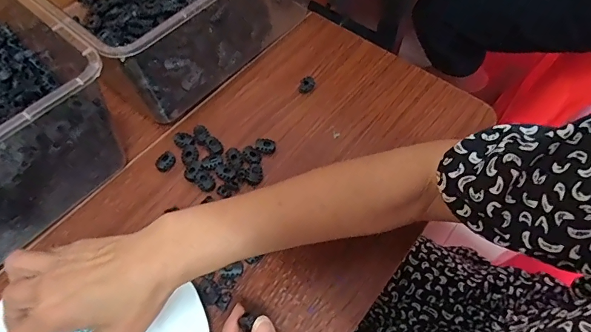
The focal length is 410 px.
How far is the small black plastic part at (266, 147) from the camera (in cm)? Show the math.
Endpoints: (254, 146), (276, 146)
Actual span ~ 2.4 cm
Apparent span = 276 - 254 = 22 px
Distance from the camera = focal length * actual span / apparent span = 410 * 2.4 / 22 = 44.7 cm
